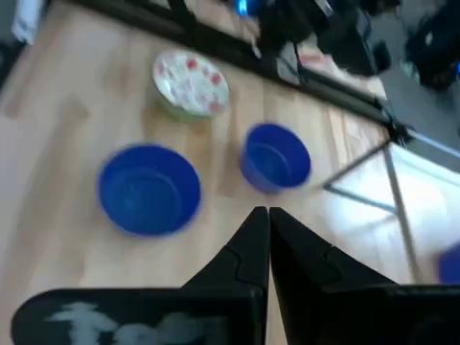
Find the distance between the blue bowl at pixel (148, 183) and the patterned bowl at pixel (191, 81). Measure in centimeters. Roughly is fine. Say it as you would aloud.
Nineteen centimetres.

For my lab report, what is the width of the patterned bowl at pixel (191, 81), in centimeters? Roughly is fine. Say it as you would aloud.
Eleven centimetres.

